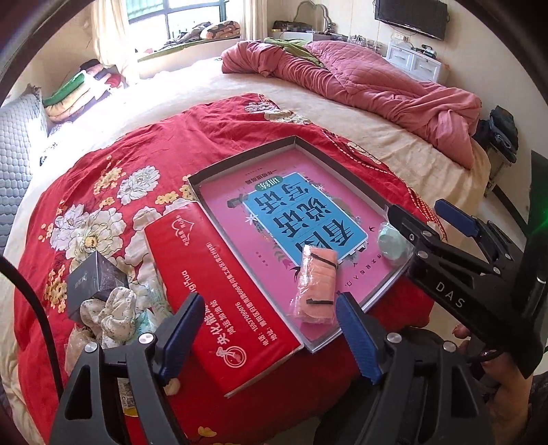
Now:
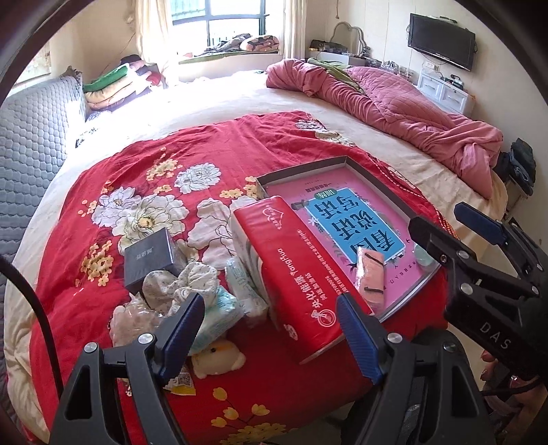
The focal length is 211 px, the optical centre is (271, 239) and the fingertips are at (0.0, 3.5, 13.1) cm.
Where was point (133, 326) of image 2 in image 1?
[75, 357]
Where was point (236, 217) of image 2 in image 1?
[147, 234]
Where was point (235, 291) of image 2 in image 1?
[156, 316]
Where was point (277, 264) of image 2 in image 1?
[180, 291]
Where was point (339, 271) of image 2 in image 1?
[256, 294]
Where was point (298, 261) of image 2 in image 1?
[204, 285]
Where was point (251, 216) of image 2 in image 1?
[159, 232]
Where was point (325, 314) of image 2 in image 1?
[232, 352]
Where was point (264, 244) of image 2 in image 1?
[168, 267]
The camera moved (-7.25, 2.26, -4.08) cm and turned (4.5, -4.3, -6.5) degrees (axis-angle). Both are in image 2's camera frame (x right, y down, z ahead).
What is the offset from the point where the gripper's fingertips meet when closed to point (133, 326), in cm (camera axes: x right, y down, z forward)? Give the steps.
In image 1: (75, 357)
Lens distortion: too large to triangulate
Depth by eye ~ 16.7 cm
Right of the camera ~ -14.0 cm
Down from the camera ~ 8.8 cm
Offset = (right, down, depth) - fingertips = (-14.0, 8.8, 16.7) - (0.0, 3.5, 13.1) = (-14.0, 5.3, 3.6) cm
Would closing now pinch that exact spot? no
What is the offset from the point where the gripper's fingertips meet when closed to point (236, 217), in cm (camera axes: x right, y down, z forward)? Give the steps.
In image 1: (147, 234)
Lens distortion: too large to triangulate
Depth by eye ~ 23.7 cm
Right of the camera = (x - centre x) * depth / focal length = (236 - 271) * 23.7 / 211 = -3.9 cm
Down from the camera = (y - centre y) * depth / focal length = (217 - 239) * 23.7 / 211 = -2.5 cm
Offset = (right, down, depth) - fingertips = (-3.9, -2.5, 23.7) - (0.0, 3.5, 13.1) = (-3.9, -6.0, 10.6) cm
Would closing now pinch that exact spot? no
